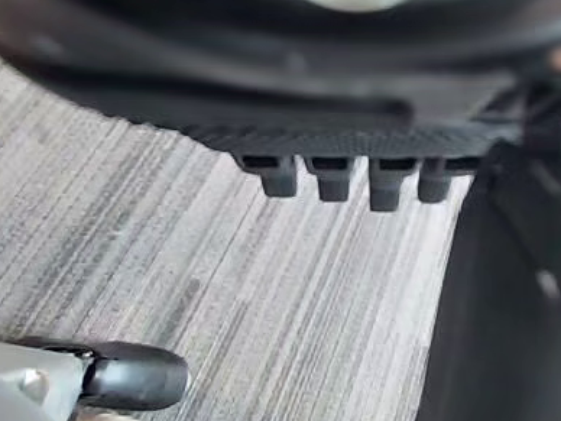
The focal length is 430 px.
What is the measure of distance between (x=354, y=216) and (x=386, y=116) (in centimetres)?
63.8

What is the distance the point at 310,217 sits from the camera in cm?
67.1

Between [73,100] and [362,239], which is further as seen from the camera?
[362,239]

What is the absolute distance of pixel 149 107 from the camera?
2.67 inches

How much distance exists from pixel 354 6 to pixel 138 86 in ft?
0.10

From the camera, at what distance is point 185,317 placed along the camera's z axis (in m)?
0.61

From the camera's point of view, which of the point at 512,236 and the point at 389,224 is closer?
the point at 512,236

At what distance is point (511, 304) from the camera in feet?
0.17

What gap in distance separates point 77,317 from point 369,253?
0.40m

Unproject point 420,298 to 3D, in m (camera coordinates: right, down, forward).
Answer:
(0.231, 0.149, 0.690)

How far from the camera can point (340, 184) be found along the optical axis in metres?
0.14

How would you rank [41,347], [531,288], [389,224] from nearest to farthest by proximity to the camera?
[531,288] → [41,347] → [389,224]

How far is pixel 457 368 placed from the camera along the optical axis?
0.188 feet

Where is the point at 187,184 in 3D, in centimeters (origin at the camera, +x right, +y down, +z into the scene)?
(-12.5, -3.6, 63.8)

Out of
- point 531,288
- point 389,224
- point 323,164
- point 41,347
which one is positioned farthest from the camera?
point 389,224

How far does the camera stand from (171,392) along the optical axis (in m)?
0.53

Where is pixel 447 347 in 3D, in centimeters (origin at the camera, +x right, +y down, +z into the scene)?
(2.4, 2.0, 6.0)

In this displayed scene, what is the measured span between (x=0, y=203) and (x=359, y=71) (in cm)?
63.1

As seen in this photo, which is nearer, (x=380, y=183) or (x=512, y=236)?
(x=512, y=236)

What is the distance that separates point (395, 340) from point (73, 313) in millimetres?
442

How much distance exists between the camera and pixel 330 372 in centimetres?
63.7

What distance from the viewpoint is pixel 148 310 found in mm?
601

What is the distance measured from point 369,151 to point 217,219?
1.857 feet
